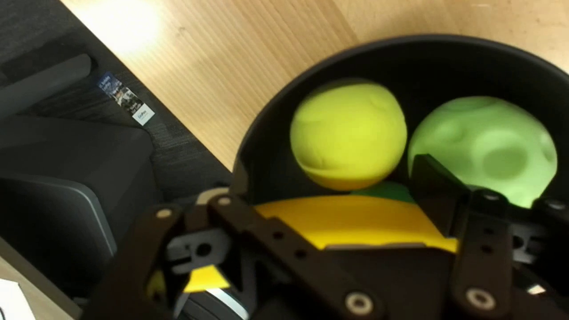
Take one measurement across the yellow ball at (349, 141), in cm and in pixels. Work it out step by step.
Real size ~ 5.4 cm
Opposite edges: (333, 87), (364, 188)
Apparent size = sqrt((364 - 333)**2 + (188 - 87)**2) = 106 px
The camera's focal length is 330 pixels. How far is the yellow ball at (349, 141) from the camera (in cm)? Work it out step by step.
Distance = focal length * real size / apparent size = 330 * 5.4 / 106 = 16.8 cm
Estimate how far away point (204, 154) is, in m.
1.113
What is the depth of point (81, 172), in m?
0.890
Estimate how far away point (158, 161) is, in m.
1.172
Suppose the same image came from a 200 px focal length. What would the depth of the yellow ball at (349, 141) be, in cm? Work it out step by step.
Distance = focal length * real size / apparent size = 200 * 5.4 / 106 = 10.2 cm
